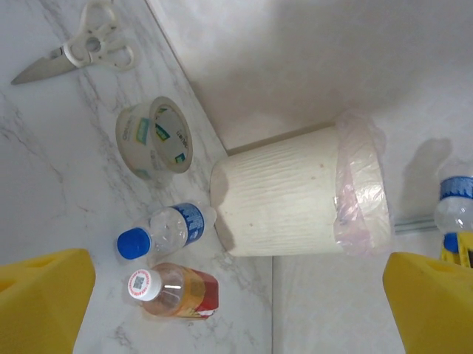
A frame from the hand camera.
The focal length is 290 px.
How wide does the white cap near 145,283 measure? -> Approximately 3.4 centimeters.
Width of the blue cap near 134,243 please. -> Approximately 3.4 centimeters.
i need the depth for the bottle near 171,290 -> Approximately 30.7 centimeters.
Distance of the blue label near 193,217 from the lens? -> Approximately 36.6 centimeters.
Straight-line distance, the blue label near 193,217 to the blue cap near 134,243? -> Approximately 9.0 centimeters.
